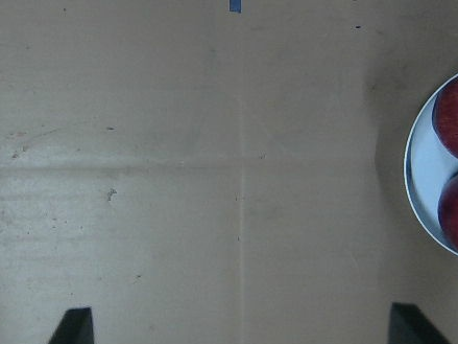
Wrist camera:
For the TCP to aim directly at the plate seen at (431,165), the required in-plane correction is 19 cm right and 1 cm up.
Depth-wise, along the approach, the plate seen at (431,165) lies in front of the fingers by 27 cm.
